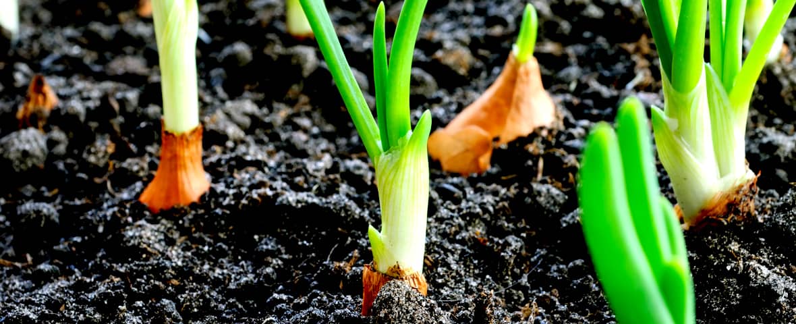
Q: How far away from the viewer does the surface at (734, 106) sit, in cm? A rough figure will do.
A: Close to 34 cm.
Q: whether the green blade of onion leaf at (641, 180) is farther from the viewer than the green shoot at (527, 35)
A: No.
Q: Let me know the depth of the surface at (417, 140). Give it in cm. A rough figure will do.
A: About 32 cm from the camera.
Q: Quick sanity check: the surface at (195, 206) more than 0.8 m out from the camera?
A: No.
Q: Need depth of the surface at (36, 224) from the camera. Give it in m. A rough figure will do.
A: It's roughly 0.39 m from the lens.
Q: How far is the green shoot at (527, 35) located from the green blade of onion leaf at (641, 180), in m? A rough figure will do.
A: Estimated: 0.15 m.
